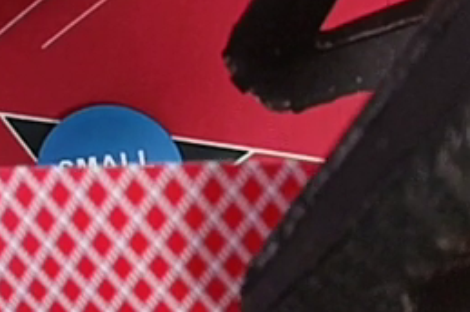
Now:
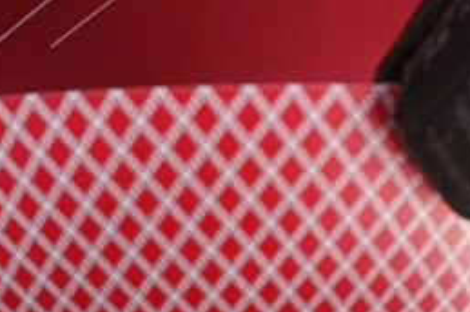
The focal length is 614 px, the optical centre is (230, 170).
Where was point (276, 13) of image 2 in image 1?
hidden
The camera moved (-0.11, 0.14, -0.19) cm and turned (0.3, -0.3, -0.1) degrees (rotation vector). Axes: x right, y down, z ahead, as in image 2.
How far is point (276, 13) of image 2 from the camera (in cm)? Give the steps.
Match in image 1: hidden, so can't triangulate
Depth ≈ 19.0 cm
